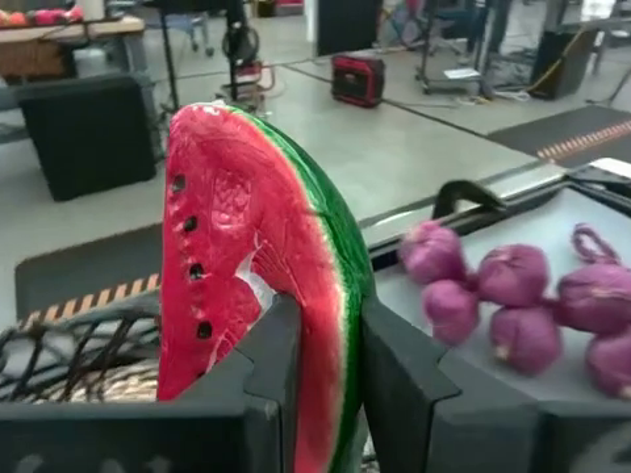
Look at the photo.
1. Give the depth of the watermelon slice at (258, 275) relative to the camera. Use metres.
0.11
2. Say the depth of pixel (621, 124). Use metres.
3.27
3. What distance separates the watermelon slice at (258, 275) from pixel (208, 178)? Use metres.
0.03
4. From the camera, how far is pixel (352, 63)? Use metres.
3.57
